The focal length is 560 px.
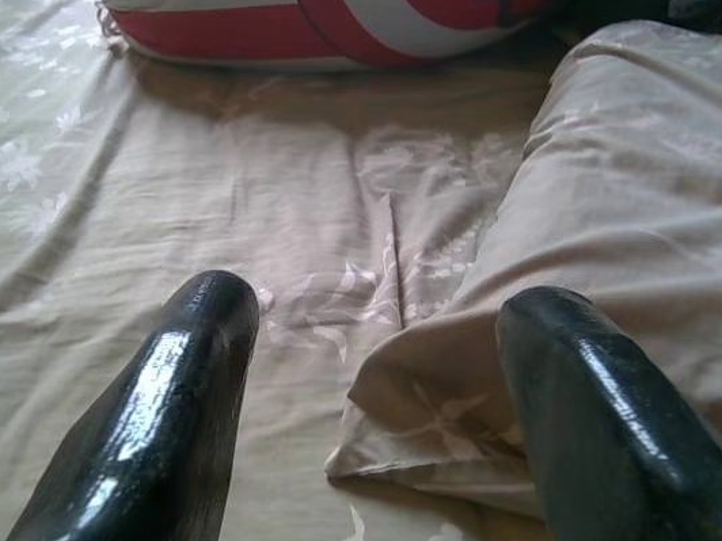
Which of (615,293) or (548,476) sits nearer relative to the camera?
(548,476)

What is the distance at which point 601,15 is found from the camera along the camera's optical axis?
66.8 cm

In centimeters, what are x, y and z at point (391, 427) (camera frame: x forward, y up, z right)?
(34.3, -9.9, 1.9)

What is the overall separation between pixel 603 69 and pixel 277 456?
1.624 feet

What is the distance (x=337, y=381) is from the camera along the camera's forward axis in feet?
1.269

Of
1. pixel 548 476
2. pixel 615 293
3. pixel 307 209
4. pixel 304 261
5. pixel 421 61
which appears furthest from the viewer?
pixel 421 61

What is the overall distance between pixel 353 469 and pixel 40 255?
326 millimetres

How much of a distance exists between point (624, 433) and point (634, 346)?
0.058 ft

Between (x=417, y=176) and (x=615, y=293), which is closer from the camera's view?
(x=615, y=293)

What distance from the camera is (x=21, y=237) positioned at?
470 millimetres

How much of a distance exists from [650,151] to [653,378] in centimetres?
41.5

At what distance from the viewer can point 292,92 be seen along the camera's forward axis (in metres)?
0.683

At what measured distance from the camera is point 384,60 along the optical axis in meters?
0.698

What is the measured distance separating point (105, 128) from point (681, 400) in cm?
65.4

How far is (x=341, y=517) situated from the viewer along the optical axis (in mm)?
321

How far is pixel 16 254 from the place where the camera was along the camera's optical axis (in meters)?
0.454

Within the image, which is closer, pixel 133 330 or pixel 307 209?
pixel 133 330

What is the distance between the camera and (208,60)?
0.688 metres

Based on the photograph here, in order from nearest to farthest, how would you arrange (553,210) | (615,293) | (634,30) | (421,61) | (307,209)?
1. (615,293)
2. (553,210)
3. (307,209)
4. (634,30)
5. (421,61)

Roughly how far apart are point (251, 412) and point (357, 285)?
14.1 centimetres

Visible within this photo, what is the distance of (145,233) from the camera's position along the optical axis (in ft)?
1.600

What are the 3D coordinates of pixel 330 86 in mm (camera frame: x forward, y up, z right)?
(698, 234, -39)

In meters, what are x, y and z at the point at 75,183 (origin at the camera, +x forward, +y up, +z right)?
(0.531, 0.086, -0.283)
